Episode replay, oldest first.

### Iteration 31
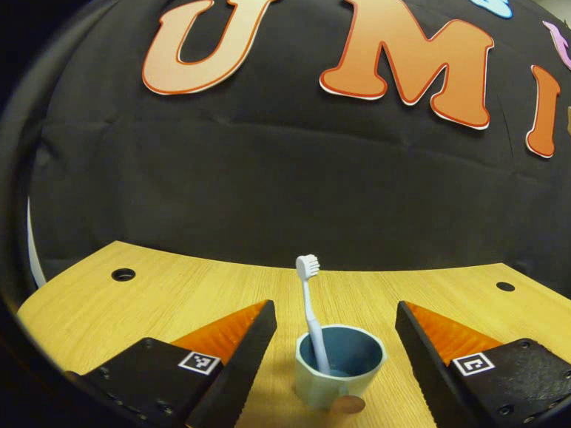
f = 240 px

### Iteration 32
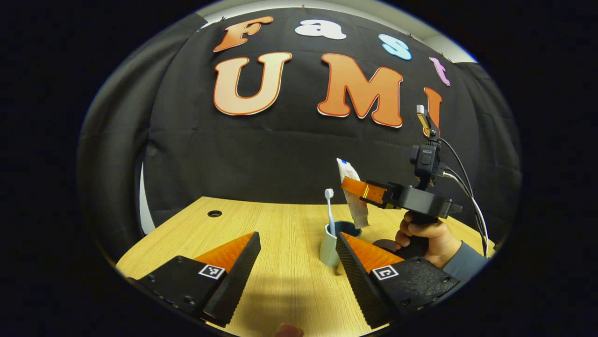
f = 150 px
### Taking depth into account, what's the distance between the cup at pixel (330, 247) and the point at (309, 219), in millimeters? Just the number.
246

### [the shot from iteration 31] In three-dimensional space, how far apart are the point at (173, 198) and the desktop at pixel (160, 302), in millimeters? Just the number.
249

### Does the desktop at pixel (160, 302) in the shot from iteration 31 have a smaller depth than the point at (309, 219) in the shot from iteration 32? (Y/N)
Y

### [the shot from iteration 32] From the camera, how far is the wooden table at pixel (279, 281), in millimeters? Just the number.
234

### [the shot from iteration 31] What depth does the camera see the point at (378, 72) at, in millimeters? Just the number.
351

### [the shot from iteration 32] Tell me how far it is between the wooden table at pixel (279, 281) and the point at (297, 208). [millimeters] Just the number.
386

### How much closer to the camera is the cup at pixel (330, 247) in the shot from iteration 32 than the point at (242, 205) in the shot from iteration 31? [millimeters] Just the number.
197

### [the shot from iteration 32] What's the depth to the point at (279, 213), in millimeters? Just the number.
555

